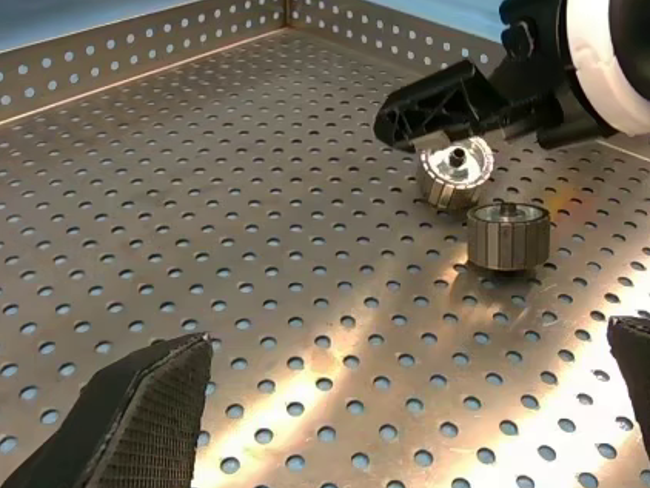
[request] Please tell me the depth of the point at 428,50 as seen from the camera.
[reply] 42.9 cm
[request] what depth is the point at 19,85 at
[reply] 37.8 cm
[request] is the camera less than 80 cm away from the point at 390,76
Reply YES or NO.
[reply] YES
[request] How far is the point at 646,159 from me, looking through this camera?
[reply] 35.6 cm
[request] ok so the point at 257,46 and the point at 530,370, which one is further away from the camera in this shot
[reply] The point at 257,46
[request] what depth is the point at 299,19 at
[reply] 49.4 cm
